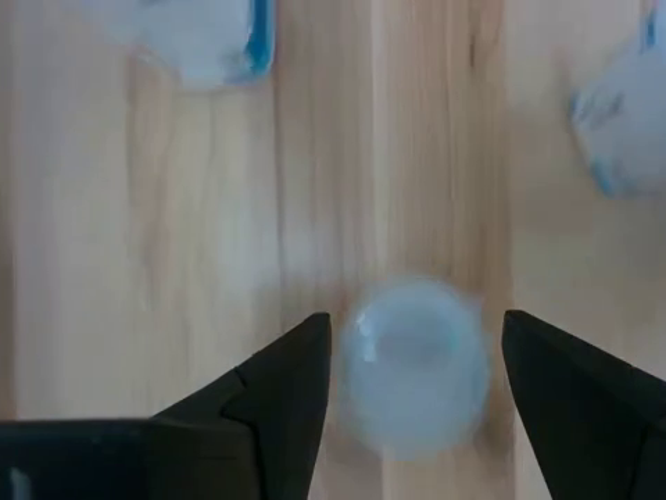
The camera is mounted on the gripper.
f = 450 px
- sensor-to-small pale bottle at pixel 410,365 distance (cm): 14.2
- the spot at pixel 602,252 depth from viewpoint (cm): 13.5
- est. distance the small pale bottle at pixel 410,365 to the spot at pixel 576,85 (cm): 10.5
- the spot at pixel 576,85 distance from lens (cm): 13.8
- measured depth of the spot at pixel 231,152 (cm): 15.8
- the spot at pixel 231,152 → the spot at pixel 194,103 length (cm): 2.2
